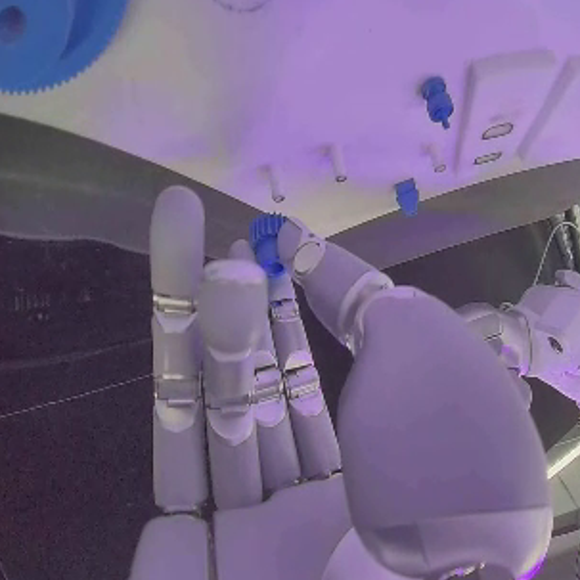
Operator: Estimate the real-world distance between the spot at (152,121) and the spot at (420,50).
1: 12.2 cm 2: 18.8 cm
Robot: 1
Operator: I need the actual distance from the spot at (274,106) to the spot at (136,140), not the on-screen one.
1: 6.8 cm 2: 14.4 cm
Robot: 1
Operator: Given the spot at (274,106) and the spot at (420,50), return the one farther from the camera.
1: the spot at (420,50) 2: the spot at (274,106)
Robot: 2
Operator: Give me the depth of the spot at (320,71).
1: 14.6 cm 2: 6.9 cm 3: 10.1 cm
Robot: 3
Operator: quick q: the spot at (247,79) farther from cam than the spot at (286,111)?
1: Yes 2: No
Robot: 2
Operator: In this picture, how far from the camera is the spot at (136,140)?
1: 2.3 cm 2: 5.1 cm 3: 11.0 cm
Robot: 3
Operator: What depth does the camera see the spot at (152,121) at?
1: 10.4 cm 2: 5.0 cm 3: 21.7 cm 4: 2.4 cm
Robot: 1
